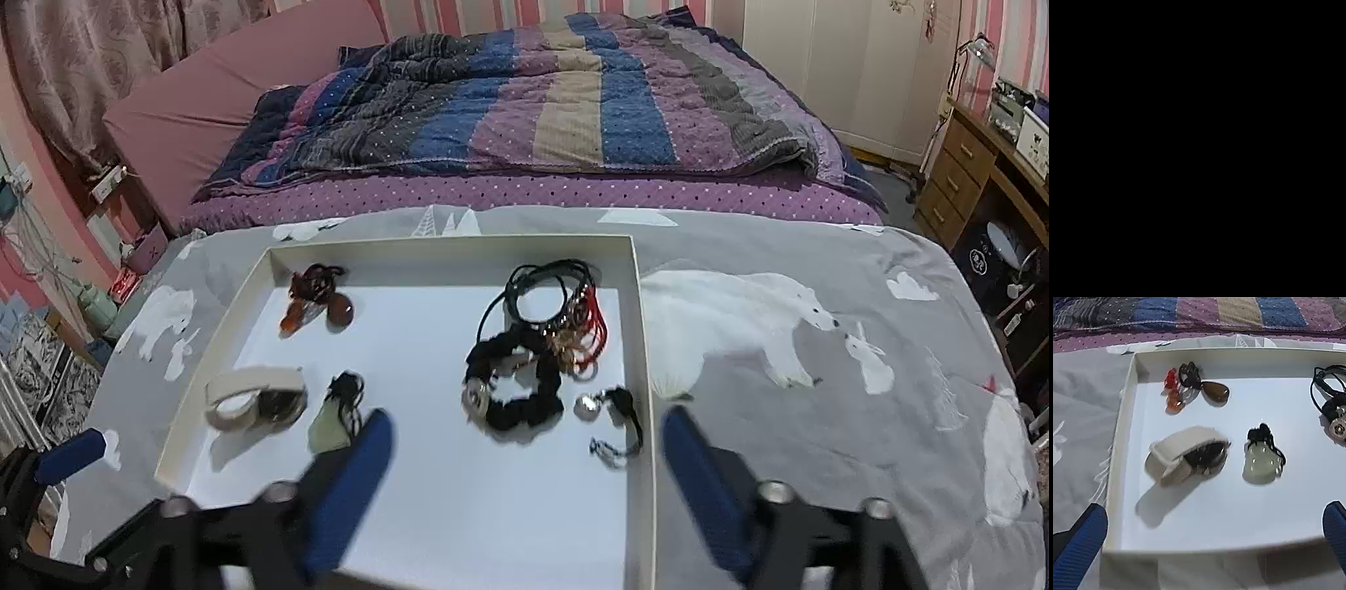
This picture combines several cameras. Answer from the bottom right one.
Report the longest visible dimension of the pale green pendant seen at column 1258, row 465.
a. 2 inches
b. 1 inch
a
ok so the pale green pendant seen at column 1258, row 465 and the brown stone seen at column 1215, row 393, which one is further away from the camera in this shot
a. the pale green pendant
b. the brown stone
b
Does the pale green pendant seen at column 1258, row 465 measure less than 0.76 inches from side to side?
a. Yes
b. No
b
